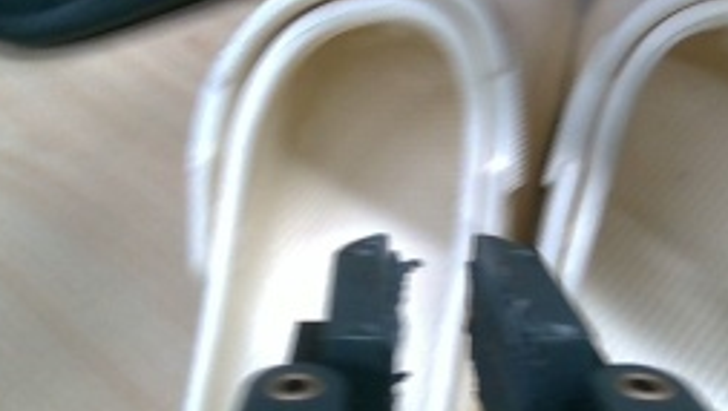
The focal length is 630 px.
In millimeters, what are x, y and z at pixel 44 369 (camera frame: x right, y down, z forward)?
(-129, 66, 249)

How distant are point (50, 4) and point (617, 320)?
343 mm

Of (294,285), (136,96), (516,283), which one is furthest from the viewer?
(136,96)

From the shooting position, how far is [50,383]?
9.66 inches

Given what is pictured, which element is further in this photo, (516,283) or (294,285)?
(294,285)

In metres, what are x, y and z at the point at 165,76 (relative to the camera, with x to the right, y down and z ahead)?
(-0.102, -0.066, 0.329)

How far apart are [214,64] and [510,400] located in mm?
283

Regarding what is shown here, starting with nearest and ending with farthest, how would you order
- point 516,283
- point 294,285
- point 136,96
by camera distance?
point 516,283 < point 294,285 < point 136,96

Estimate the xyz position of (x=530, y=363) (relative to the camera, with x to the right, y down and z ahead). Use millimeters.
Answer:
(20, 19, 74)

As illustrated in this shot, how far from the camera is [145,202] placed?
11.27 inches

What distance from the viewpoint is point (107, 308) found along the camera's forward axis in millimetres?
259

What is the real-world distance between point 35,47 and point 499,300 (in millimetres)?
365

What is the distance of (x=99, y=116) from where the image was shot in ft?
1.064

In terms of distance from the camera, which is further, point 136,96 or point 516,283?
point 136,96

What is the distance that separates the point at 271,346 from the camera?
20.3 centimetres

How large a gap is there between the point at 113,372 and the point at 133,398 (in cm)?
1.5

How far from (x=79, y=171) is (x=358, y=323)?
266 millimetres

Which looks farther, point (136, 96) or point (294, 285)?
point (136, 96)

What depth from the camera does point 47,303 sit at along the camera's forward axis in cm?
26.7

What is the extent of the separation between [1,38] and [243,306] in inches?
10.71

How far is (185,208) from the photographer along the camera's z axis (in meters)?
0.279

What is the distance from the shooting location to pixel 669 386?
0.068 meters

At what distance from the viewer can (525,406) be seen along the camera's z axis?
0.245 ft
